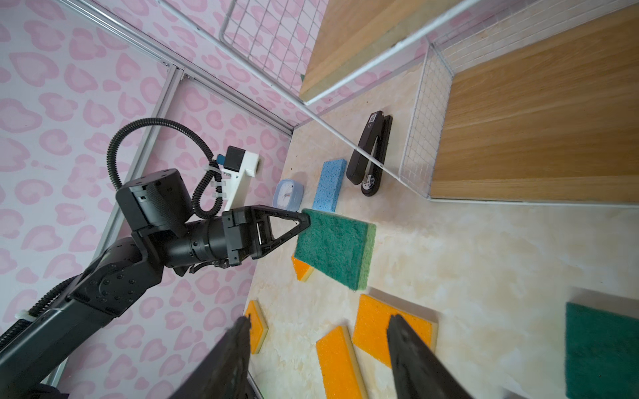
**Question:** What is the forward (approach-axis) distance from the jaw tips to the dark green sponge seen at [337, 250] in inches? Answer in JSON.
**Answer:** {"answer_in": 6}

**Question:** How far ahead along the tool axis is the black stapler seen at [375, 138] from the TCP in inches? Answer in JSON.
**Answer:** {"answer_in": 15}

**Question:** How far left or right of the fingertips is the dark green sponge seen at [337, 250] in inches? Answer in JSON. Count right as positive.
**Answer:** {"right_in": 1}

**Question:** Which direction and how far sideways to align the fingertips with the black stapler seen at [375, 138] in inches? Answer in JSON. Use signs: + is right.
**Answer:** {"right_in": 5}

